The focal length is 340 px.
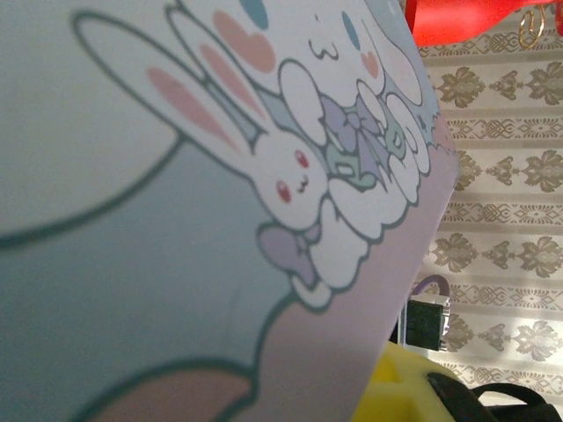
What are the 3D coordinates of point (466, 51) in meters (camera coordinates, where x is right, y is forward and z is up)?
(0.307, 0.571, 0.270)

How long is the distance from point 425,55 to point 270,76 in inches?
25.03

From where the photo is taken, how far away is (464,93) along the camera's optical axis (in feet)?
1.884

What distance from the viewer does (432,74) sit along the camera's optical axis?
0.584m

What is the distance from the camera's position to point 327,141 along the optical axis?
5.9cm

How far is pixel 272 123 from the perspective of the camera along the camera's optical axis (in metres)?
0.051

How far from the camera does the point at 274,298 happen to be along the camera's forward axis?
4.4 cm

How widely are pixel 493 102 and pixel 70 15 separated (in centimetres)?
66.6

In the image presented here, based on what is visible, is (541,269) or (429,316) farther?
(541,269)

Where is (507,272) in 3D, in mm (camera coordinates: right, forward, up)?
(374, 570, -102)

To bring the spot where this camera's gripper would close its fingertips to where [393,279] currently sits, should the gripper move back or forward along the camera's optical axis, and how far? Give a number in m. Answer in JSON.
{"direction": "back", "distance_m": 0.031}

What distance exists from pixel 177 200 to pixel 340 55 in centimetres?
4.9

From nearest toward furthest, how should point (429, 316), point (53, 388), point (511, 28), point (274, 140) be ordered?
point (53, 388) < point (274, 140) < point (429, 316) < point (511, 28)

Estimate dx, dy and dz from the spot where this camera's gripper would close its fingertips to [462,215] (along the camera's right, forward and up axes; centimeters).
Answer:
(30.2, 48.8, 2.7)

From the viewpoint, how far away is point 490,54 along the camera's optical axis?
0.564m

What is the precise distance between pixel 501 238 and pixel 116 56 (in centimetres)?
65.9

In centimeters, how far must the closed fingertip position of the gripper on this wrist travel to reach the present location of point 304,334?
5.1

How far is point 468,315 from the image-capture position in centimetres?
58.5

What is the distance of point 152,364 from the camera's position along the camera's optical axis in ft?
0.109

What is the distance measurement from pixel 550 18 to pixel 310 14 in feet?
2.272

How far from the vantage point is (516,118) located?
0.560m

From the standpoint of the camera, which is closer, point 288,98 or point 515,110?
point 288,98

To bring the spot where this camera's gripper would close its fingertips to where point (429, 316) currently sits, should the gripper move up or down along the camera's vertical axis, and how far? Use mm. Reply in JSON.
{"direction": "down", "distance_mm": 20}

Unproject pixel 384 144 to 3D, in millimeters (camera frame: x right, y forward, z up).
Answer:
(21, 72, 14)

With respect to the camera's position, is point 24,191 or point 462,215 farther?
point 462,215

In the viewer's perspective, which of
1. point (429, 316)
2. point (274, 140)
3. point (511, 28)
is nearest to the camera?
point (274, 140)

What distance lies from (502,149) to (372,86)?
23.79 inches
